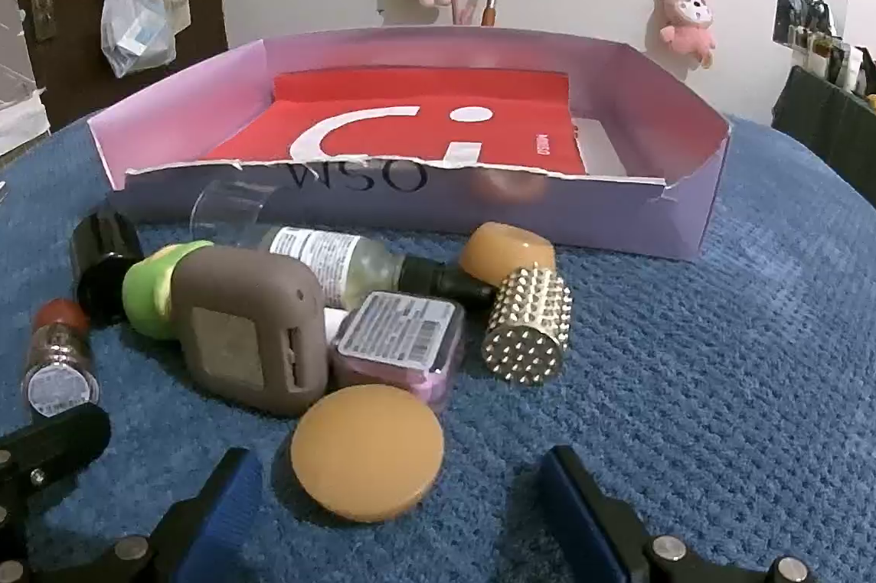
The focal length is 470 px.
Prompt: Seen from the wrist camera, is moving the studded gold cylinder toward the small labelled bottle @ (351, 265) a move to the right or to the left?
[A] left
[B] right
Response: A

Prompt: Is the studded gold cylinder too wide for gripper fingers that max out at 10 mm?
[A] No
[B] Yes
Response: B

